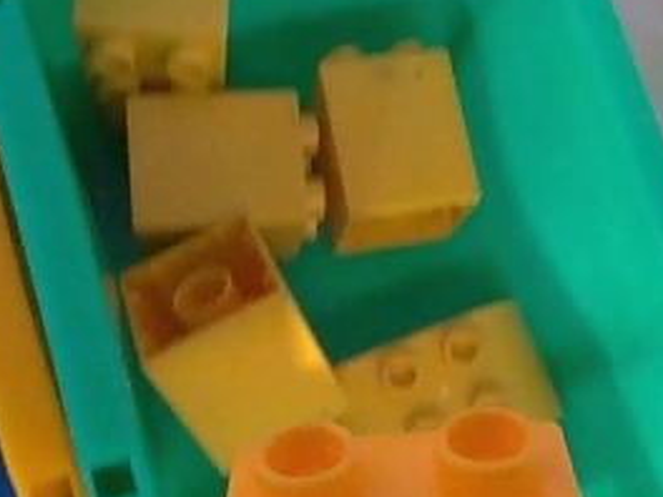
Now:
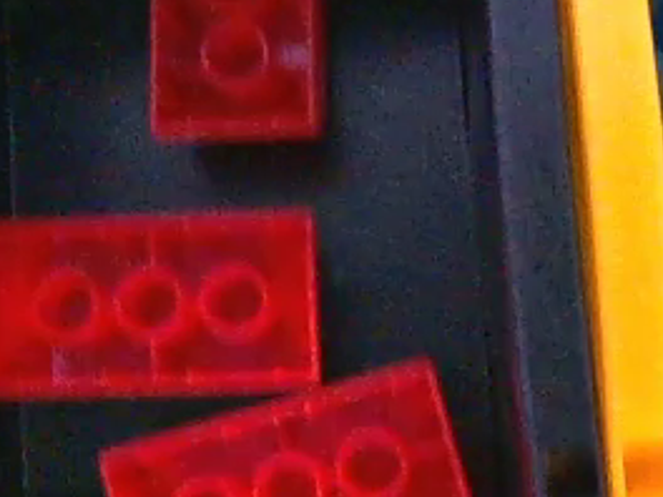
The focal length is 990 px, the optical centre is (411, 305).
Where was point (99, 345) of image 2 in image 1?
out of view
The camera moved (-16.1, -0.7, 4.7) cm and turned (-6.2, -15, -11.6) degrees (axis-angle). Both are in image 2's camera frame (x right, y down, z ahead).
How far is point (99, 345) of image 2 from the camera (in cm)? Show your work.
Match in image 1: out of view, so can't triangulate
Estimated depth ≈ 18.5 cm
